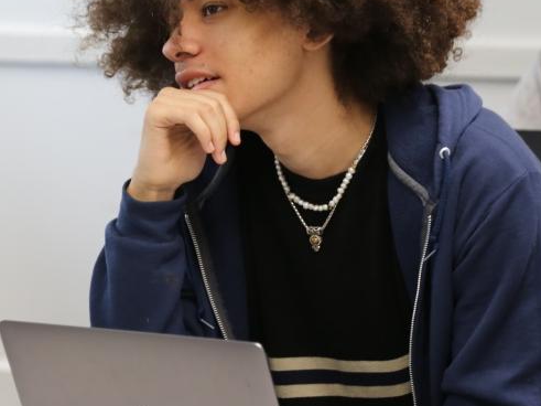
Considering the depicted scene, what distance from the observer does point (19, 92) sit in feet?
13.5

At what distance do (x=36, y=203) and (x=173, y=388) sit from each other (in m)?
2.82

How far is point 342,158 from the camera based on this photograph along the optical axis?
6.44ft

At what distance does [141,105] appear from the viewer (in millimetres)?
4022

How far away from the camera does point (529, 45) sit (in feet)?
11.9

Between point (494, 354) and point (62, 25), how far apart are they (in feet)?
7.95

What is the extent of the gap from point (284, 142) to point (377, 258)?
7.0 inches

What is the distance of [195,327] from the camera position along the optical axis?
1963mm

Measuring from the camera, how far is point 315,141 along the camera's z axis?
6.44 ft

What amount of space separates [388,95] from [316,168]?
12cm

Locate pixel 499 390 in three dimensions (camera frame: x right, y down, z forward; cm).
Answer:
(24, 20, 176)

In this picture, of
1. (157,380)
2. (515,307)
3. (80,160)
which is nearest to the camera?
(157,380)

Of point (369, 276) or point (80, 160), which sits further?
point (80, 160)

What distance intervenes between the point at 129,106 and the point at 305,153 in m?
2.07

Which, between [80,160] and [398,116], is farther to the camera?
[80,160]

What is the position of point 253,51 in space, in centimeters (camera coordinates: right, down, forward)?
(-2, -18, 194)

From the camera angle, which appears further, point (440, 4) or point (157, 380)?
point (440, 4)

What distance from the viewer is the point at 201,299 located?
1.95 m

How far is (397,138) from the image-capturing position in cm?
190

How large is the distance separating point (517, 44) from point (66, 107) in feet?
3.70

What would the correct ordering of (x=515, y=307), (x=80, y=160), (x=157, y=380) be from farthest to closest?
1. (x=80, y=160)
2. (x=515, y=307)
3. (x=157, y=380)

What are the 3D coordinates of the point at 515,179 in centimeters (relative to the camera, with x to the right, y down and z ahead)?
(27, -3, 182)

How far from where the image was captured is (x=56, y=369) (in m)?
1.47
